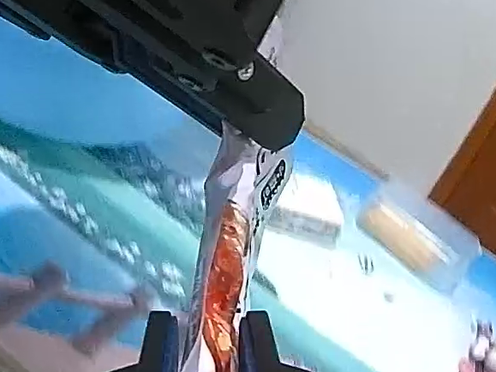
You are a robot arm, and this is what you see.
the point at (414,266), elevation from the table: 0.00 metres
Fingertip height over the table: 0.08 metres
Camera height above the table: 0.17 metres
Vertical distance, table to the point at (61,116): 0.03 metres
